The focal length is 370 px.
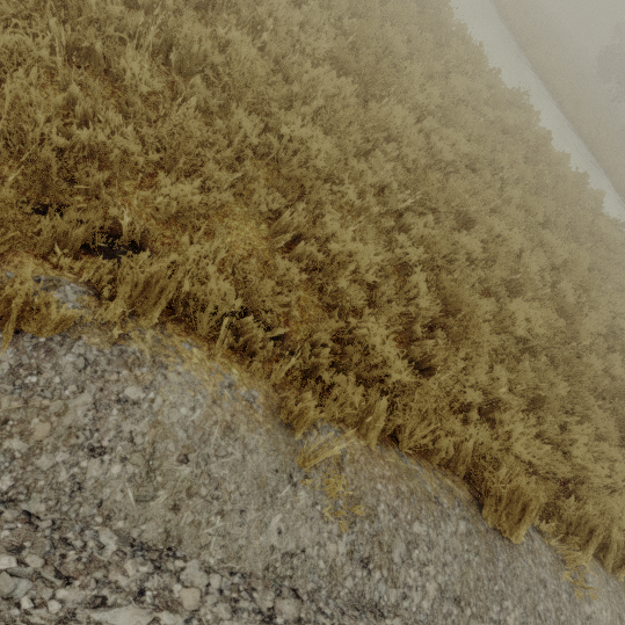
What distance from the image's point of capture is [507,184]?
8.48 m

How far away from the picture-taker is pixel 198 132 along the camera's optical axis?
319 cm

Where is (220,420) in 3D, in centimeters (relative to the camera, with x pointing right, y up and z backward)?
(-63, -73, -255)

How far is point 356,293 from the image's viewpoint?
158 inches

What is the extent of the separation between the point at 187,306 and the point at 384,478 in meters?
2.20

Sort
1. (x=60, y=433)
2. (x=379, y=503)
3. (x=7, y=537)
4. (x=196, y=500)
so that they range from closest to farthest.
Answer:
(x=7, y=537)
(x=60, y=433)
(x=196, y=500)
(x=379, y=503)

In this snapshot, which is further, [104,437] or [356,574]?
[356,574]

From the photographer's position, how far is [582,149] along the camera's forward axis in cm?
1858

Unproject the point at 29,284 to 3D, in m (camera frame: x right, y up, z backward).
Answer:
(-1.52, 0.15, -1.92)

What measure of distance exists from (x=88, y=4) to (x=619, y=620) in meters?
8.24

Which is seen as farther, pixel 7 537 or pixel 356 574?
pixel 356 574

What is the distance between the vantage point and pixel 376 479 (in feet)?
10.4

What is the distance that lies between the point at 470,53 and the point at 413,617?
12.9m

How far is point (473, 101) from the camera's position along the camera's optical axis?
949 cm

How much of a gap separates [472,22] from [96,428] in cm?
2139

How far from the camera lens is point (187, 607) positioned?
1979 mm

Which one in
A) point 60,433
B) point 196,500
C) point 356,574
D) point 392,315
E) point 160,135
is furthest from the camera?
point 392,315

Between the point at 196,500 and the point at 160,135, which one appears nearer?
the point at 196,500

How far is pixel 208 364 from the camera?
2.79 metres

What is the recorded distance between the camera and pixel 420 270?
511 centimetres

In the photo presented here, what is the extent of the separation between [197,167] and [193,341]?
1.72 metres

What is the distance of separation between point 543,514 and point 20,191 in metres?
6.43
